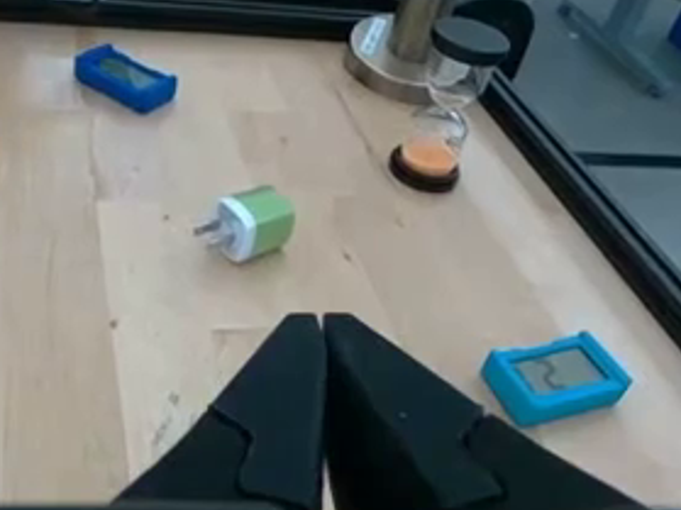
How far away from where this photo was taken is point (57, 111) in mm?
479

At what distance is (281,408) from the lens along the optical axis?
0.076 meters

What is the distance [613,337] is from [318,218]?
17.3 cm

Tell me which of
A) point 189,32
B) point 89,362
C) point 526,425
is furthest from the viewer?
point 189,32

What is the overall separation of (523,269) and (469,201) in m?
0.064

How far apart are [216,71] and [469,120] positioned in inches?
7.53

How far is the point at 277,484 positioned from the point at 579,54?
10.500 feet

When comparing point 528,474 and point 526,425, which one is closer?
point 528,474

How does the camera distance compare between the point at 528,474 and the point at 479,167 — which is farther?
the point at 479,167

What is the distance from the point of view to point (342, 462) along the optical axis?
0.090 metres

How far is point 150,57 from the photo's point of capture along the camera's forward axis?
558 mm

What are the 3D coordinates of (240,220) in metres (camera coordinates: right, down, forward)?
(-0.052, -0.018, 0.399)

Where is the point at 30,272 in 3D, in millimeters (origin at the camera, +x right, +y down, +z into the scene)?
(-151, 9, 370)

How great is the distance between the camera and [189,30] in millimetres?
600

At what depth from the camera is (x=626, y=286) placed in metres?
0.486

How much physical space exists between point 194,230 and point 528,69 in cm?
260.7

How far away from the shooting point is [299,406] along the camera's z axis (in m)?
0.077

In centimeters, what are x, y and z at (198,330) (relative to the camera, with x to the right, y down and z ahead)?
(-6.8, 3.6, 37.3)

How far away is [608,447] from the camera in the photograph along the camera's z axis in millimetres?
387

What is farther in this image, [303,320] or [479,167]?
[479,167]

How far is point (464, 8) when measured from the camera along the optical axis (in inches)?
25.97

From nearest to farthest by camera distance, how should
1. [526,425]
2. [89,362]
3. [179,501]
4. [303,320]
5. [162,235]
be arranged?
[179,501]
[303,320]
[89,362]
[526,425]
[162,235]

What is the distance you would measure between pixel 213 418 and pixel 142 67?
479mm
